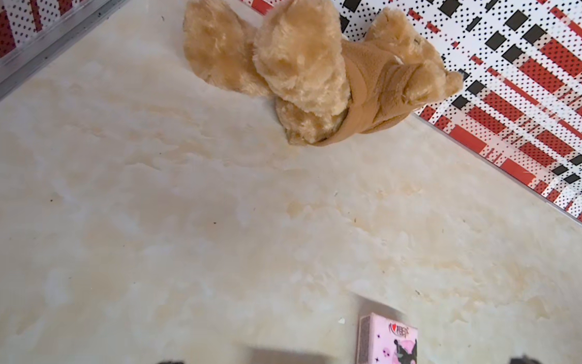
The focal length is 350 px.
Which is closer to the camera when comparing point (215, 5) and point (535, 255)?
point (215, 5)

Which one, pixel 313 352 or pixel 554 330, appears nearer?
pixel 313 352

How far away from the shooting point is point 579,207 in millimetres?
586

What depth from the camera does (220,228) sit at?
1.059ft

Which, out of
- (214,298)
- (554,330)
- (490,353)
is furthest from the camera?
(554,330)

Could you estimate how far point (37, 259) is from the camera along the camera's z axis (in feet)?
0.88

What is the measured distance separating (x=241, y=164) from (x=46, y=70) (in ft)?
0.59

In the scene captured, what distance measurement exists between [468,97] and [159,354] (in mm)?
504

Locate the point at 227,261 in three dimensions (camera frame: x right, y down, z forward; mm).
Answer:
(-52, 64, 310)

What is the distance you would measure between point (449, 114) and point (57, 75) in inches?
19.98

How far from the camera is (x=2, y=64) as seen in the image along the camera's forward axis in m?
0.38

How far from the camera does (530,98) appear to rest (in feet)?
1.56

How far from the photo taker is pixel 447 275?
0.39 metres

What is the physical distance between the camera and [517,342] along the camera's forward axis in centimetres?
38.0

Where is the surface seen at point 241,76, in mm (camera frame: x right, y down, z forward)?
(-43, -90, 329)

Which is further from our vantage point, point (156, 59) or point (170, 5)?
point (170, 5)

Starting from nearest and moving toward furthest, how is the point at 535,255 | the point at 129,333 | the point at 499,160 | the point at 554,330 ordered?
the point at 129,333 → the point at 554,330 → the point at 535,255 → the point at 499,160

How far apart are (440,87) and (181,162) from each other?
0.827ft

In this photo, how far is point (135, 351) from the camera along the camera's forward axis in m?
0.26

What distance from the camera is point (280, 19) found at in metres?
0.24

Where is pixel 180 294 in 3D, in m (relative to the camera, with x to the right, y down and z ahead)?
(-0.083, 0.081, 0.286)

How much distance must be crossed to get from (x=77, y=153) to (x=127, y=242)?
8.3 centimetres

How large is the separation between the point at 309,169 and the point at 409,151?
168 mm
